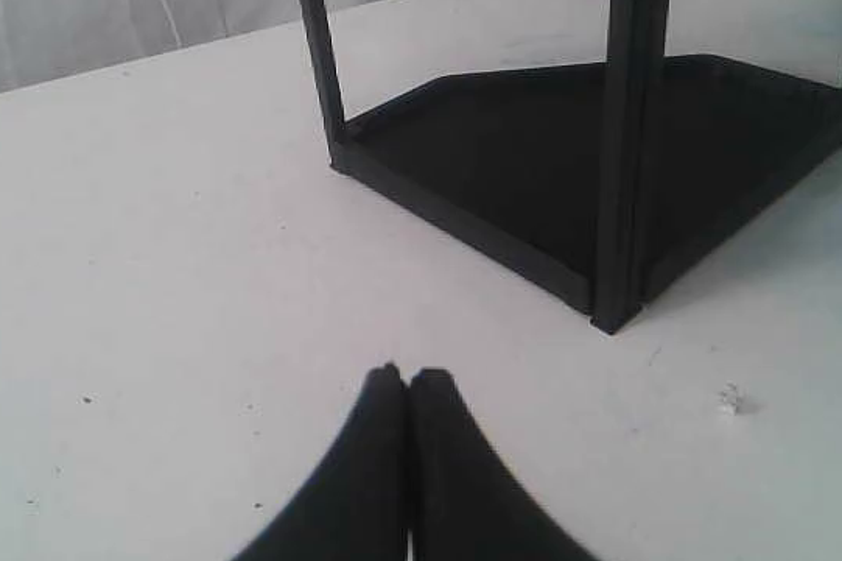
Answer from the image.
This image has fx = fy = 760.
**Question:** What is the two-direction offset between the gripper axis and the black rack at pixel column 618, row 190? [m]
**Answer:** Right by 0.084 m, down by 0.021 m.

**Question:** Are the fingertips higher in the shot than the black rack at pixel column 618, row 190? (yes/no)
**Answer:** No.

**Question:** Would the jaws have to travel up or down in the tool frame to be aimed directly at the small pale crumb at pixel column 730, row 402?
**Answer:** Down.

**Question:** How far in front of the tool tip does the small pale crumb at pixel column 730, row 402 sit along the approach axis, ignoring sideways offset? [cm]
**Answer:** 15.3 cm.

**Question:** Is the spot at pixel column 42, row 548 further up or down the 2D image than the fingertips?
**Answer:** Down.

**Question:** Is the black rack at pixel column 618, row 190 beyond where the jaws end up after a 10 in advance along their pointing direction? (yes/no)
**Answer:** No.

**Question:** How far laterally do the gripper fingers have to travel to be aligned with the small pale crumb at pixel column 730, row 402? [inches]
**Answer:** Right by 5.0 in.

